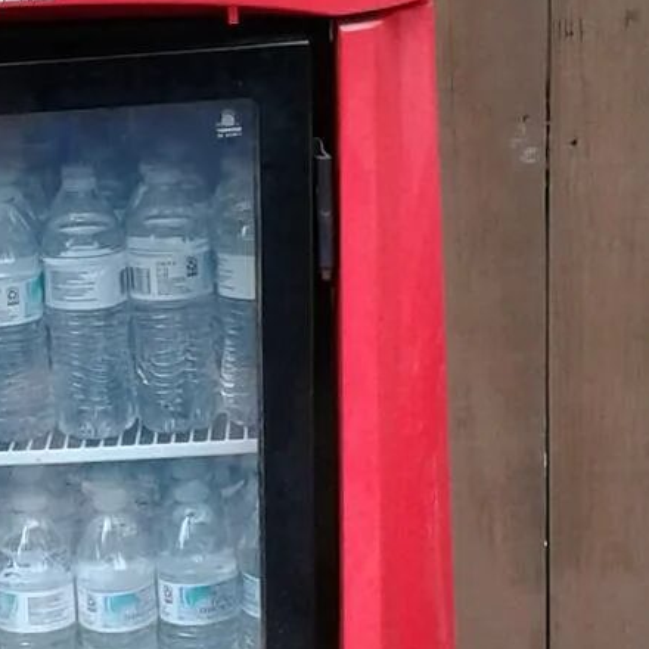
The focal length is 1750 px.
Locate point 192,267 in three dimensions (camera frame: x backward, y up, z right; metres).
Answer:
(-2.06, 0.07, -0.16)

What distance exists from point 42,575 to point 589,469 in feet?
3.43

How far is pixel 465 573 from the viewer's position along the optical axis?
9.56ft

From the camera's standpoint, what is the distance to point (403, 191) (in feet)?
6.23

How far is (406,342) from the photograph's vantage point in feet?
6.39

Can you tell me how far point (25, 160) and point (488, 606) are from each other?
1252 millimetres

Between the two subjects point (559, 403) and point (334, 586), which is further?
point (559, 403)

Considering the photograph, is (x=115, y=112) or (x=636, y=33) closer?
(x=115, y=112)

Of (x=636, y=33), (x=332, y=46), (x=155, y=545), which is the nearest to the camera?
(x=332, y=46)

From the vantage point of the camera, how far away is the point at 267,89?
1790 millimetres

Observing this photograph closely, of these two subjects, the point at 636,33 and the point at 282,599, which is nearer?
the point at 282,599

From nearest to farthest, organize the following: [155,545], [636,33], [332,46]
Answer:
[332,46]
[155,545]
[636,33]

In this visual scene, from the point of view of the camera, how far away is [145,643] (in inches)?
88.5

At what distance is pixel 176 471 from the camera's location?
2235mm

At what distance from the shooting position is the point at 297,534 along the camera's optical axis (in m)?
1.97

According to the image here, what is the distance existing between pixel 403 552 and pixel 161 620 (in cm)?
39

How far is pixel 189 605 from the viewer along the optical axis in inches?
86.3

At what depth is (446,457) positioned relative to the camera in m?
2.06

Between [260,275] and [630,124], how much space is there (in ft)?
3.44

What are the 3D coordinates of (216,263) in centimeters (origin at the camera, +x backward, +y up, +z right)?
(-207, 7, -13)

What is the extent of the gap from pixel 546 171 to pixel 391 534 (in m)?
0.92

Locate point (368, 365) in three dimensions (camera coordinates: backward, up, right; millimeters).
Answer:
(-1915, -44, 46)

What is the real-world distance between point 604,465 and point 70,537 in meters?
1.01
